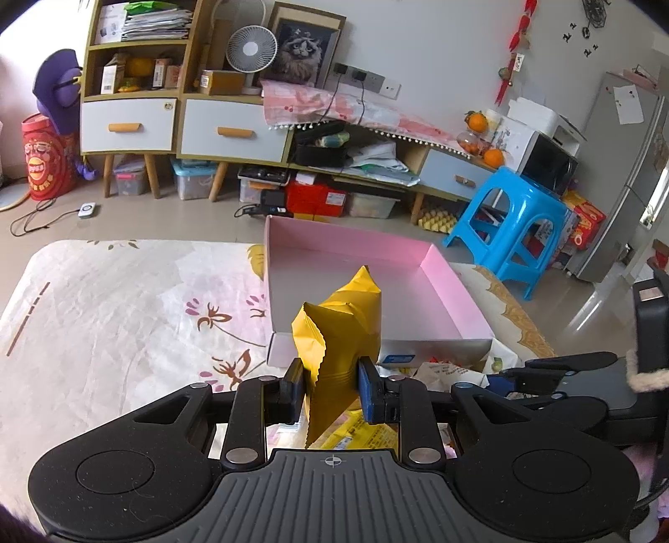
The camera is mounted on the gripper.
Operator: In terms of distance from the camera, does the blue plastic stool at (x=514, y=221) exceed the empty pink box at (x=443, y=284)? Yes or no?
Robot: Yes.
Operator: Say the depth of the gold snack packet at (x=341, y=330). A rough figure will do. Say it as you would aloud.
Robot: Five inches.
Operator: quick check: the floral cloth at (x=117, y=309) or the point at (x=389, y=166) closer to cam?
Robot: The floral cloth at (x=117, y=309).
Operator: Could you check which is nearer to the camera, the point at (x=257, y=294) or the point at (x=479, y=45)?
Robot: The point at (x=257, y=294).
Operator: the camera and the point at (x=386, y=139) more than 30 inches apart? Yes or no?
Robot: Yes.
Operator: Please identify which of the point at (x=543, y=291) and the point at (x=233, y=240) is nearest the camera.
Robot: The point at (x=233, y=240).
Operator: How far from the camera would you say the point at (x=443, y=151) is? A rough figure will do. Say it as you would aloud.
Robot: Forty-five inches.
